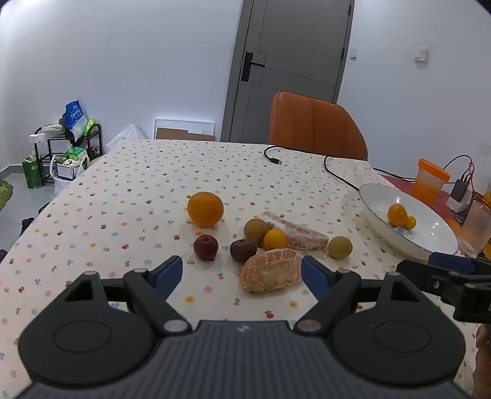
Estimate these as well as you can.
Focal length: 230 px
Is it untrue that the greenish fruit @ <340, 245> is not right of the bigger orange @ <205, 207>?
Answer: Yes
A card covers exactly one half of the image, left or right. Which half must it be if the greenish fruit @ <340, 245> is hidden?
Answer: Right
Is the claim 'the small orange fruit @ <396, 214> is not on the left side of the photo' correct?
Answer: Yes
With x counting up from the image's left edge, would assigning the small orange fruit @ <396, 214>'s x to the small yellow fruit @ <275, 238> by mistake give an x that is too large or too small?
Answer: Too large
